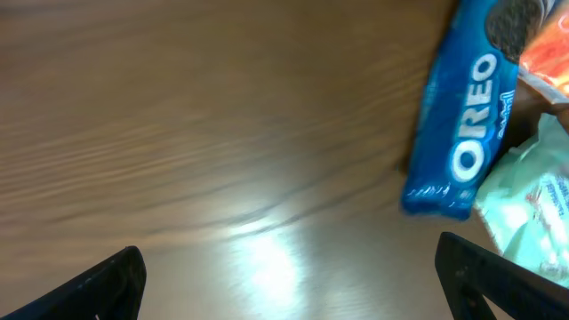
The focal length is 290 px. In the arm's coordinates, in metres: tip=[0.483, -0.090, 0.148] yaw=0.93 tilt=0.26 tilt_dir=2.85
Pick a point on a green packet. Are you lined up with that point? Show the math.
Green packet: at (533, 209)
Going straight down, the gripper lands at: (299, 167)
Offset right in the image ≈ 0.162 m
Offset up in the image ≈ -0.018 m
Image right, in the arm's axes = (cos(yaw), sin(yaw)) = (cos(0.93), sin(0.93)) = (0.598, 0.802)
Image up, in the arm's axes = (-sin(yaw), cos(yaw)) = (-0.802, 0.598)
Move = offset right × image right + offset up × image up = 0.162 × (0.598, 0.802) + (-0.018) × (-0.802, 0.598) = (0.111, 0.119) m
Target = tip + move = (0.483, -0.090) + (0.111, 0.119) = (0.594, 0.029) m
Distance to move = √(0.111² + 0.119²) = 0.163 m
Lined up (within 0.02 m)? 0.163 ≥ 0.02, so no
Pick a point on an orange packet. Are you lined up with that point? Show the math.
Orange packet: at (551, 44)
Going straight down, the gripper lands at: (299, 167)
Offset right in the image ≈ 0.154 m
Offset up in the image ≈ 0.088 m
Image right, in the arm's axes = (cos(yaw), sin(yaw)) = (cos(0.93), sin(0.93)) = (0.598, 0.802)
Image up, in the arm's axes = (-sin(yaw), cos(yaw)) = (-0.802, 0.598)
Move = offset right × image right + offset up × image up = 0.154 × (0.598, 0.802) + 0.088 × (-0.802, 0.598) = (0.022, 0.176) m
Target = tip + move = (0.483, -0.090) + (0.022, 0.176) = (0.505, 0.086) m
Distance to move = √(0.022² + 0.176²) = 0.177 m
Lined up (within 0.02 m)? 0.177 ≥ 0.02, so no
